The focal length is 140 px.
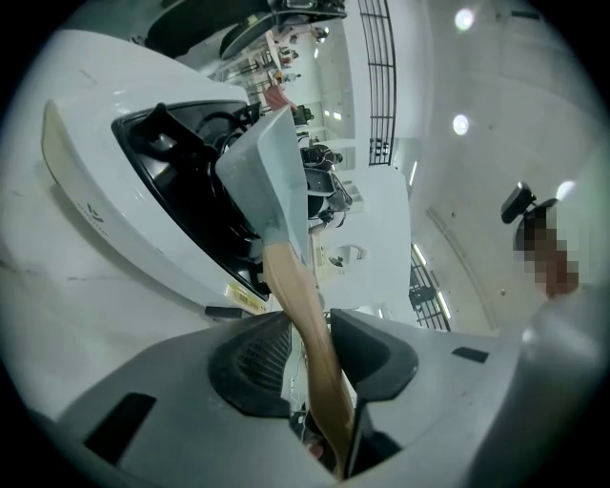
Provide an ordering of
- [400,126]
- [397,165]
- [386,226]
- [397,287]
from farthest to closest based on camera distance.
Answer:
1. [397,165]
2. [400,126]
3. [386,226]
4. [397,287]

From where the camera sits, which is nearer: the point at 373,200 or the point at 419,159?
the point at 373,200

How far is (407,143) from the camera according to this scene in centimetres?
396.3

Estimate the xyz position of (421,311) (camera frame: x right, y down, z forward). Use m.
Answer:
(2.905, 1.755, 2.885)

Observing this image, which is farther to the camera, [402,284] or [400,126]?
[400,126]

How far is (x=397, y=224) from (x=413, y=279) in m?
2.031

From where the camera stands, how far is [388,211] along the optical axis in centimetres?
279.3

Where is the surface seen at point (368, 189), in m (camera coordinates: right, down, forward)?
(1.521, -1.329, 3.318)

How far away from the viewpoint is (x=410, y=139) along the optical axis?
3.806 meters

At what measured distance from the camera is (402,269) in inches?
80.42

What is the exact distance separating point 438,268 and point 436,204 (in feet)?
9.127

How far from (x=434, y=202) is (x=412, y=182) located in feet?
4.541

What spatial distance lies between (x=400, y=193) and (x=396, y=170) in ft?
4.479

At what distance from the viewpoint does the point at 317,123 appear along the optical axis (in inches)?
216.76

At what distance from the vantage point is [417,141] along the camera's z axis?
366.7 cm

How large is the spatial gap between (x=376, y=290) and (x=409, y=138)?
213.81 inches

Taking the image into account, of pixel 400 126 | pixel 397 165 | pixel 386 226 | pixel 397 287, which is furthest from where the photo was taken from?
pixel 397 165

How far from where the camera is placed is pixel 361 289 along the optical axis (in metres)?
1.997

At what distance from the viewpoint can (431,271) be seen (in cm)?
547.4

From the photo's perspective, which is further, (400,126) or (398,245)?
(400,126)

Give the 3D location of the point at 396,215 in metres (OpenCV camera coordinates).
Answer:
(1.842, -0.551, 2.698)

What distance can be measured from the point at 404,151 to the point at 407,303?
17.098 feet

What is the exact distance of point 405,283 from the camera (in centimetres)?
192.1
